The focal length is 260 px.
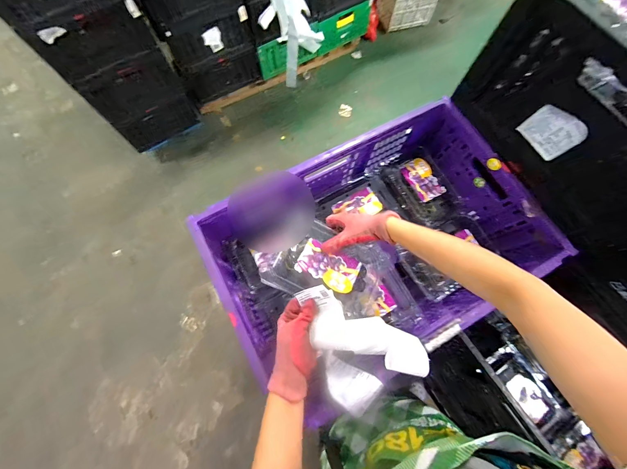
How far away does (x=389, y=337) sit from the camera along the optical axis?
0.418 m

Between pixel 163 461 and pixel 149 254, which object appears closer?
pixel 163 461

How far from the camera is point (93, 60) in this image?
1050 mm

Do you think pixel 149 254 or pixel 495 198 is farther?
pixel 149 254

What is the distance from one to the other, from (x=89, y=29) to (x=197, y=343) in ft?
4.582

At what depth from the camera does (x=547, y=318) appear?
0.283 metres

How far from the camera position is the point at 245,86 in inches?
64.83

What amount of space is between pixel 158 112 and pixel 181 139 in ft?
0.596

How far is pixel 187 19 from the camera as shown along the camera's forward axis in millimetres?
1184

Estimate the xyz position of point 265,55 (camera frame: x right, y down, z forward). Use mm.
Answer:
(-281, -1045, 1540)

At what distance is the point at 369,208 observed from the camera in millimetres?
608

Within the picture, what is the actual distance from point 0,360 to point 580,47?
244.4 centimetres

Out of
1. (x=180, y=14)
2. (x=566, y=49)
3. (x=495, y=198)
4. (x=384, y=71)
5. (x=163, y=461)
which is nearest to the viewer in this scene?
(x=566, y=49)

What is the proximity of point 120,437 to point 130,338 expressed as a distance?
53.1cm

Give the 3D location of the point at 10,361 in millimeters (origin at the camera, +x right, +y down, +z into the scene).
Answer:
(-1607, 676, 1405)

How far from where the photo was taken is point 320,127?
208.7cm

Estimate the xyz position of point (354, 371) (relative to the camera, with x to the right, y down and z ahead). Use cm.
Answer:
(6.7, 22.2, 42.8)

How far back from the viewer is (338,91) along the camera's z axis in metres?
2.021

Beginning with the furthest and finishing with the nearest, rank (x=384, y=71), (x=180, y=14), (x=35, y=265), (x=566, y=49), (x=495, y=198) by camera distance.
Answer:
1. (x=384, y=71)
2. (x=35, y=265)
3. (x=180, y=14)
4. (x=495, y=198)
5. (x=566, y=49)

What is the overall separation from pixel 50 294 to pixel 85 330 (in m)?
0.277

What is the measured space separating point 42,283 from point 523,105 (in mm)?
2187

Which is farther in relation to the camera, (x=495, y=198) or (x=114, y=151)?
(x=114, y=151)

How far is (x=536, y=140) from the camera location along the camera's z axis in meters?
0.483
